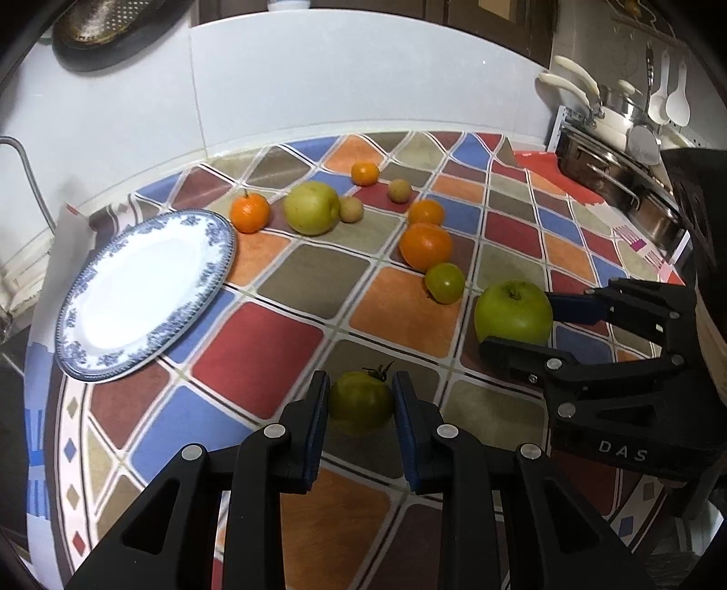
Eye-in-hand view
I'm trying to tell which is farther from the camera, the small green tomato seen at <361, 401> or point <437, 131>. point <437, 131>
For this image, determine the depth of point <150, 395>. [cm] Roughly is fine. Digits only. 14
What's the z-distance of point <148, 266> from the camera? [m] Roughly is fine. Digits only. 0.22
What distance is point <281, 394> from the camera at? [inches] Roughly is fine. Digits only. 6
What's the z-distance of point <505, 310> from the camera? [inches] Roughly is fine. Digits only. 5
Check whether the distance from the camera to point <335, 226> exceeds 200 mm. yes
